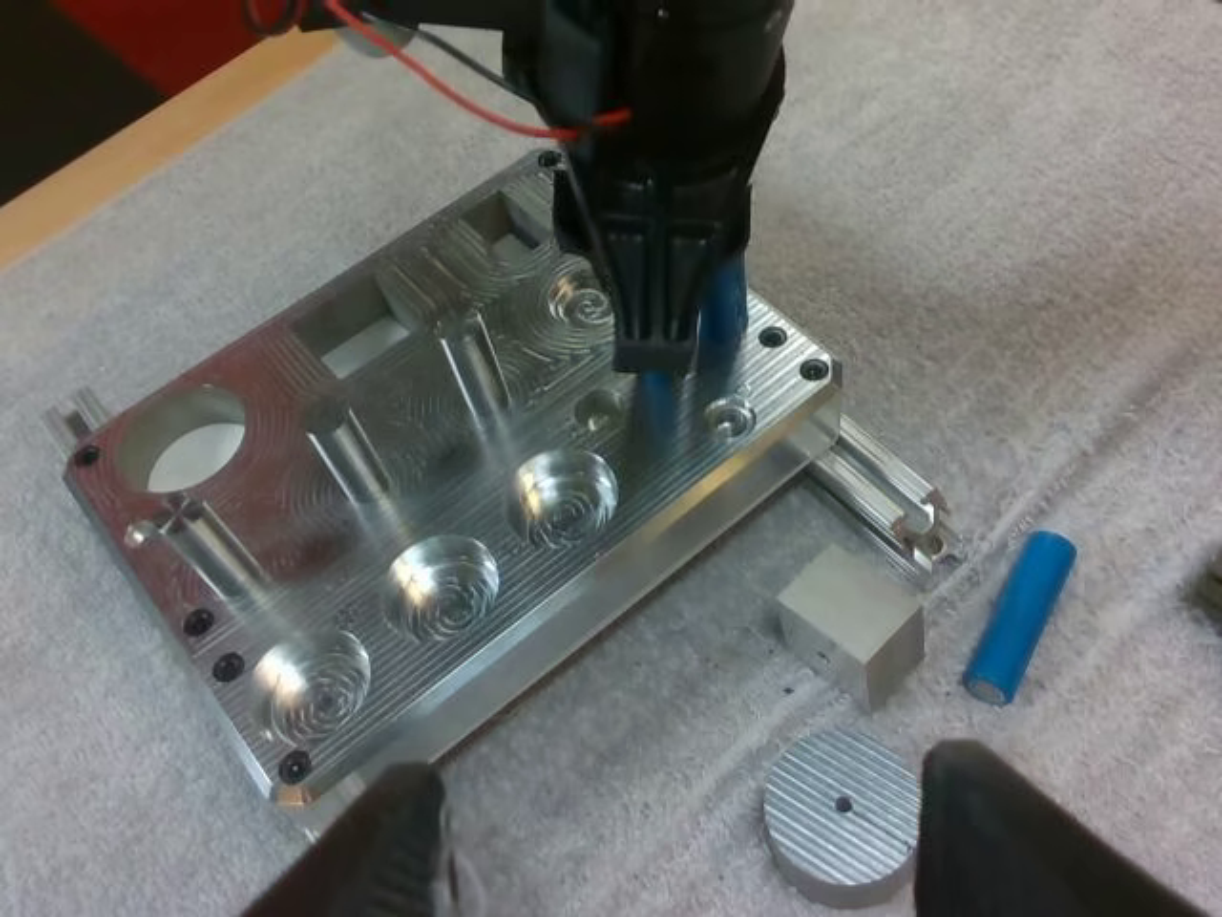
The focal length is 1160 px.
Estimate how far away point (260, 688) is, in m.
0.382
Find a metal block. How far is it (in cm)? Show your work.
Position in the image: (854, 625)
Endpoints: (794, 579), (912, 667)
Size in the image = √((912 - 794)² + (667 - 579)²) = 147 px
Physical size ≈ 5.2 cm
Distance from the camera = focal length · physical size / size in the image = 1160 · 5.2 / 147 = 41.0 cm
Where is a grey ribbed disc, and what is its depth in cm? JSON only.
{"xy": [842, 797], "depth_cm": 36.7}
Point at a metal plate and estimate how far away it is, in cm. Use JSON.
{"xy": [443, 497], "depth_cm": 41.4}
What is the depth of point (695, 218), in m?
0.307
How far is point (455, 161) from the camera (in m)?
0.597
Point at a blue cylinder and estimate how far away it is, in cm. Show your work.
Position in the image: (1041, 572)
Endpoints: (982, 700), (1057, 535)
Size in the image = √((1057 - 982)² + (700 - 535)²) = 181 px
Physical size ≈ 6.8 cm
Distance from the camera = focal length · physical size / size in the image = 1160 · 6.8 / 181 = 43.6 cm
